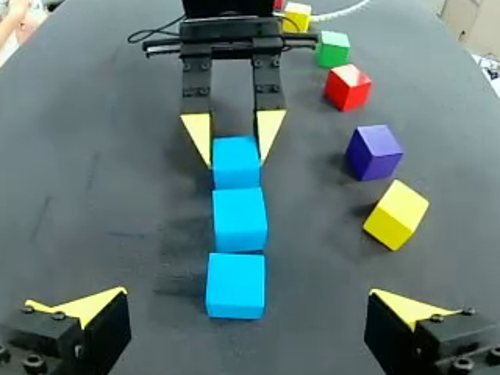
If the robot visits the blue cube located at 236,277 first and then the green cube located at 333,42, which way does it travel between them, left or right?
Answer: right
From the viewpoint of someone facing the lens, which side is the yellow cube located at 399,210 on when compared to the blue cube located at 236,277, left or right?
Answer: left
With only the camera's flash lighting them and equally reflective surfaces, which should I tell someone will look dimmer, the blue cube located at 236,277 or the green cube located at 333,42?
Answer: the green cube
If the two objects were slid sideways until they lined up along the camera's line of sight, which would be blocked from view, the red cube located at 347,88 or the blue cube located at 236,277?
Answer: the red cube
